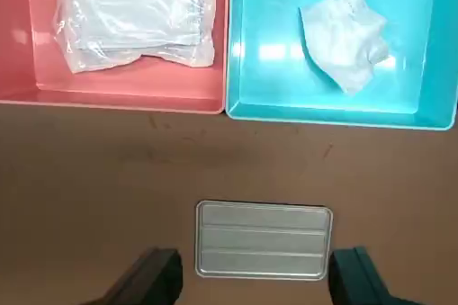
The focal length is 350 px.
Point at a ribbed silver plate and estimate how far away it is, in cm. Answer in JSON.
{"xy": [264, 239], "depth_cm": 61.7}
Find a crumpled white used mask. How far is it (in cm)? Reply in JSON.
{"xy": [345, 37], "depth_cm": 54.0}
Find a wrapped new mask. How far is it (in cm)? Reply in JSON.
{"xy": [136, 22], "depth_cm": 49.7}
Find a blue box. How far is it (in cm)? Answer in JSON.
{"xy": [348, 117], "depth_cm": 53.2}
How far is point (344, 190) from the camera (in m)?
0.607
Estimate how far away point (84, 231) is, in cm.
60.2
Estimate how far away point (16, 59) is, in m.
0.502
